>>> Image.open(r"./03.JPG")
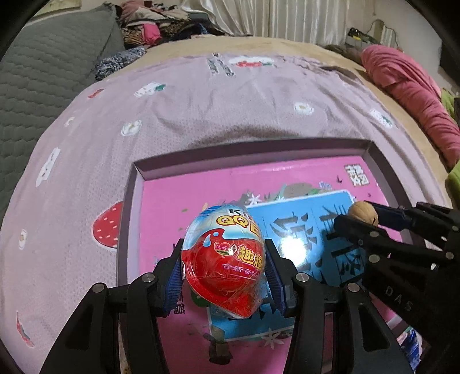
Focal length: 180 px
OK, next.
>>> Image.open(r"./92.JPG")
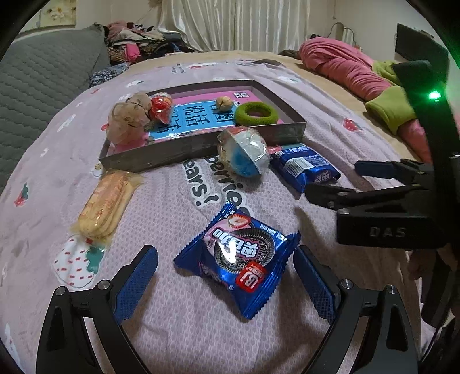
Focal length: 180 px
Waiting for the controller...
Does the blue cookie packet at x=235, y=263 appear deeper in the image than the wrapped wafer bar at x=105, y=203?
no
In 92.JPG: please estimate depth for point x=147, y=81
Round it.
approx. 46 centimeters
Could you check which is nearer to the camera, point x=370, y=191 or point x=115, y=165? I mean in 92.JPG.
point x=370, y=191
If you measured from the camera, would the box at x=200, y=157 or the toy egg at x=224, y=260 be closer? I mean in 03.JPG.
the toy egg
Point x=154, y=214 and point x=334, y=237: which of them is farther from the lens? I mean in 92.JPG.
point x=154, y=214
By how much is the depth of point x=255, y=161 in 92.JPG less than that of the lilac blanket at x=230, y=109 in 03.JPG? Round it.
7 centimeters
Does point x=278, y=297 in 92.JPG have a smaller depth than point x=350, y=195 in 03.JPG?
yes
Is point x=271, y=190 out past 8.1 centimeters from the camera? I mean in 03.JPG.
yes
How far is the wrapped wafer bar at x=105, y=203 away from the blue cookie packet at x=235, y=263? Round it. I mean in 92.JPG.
approx. 13 centimeters
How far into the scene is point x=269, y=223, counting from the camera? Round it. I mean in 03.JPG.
approx. 15 centimeters
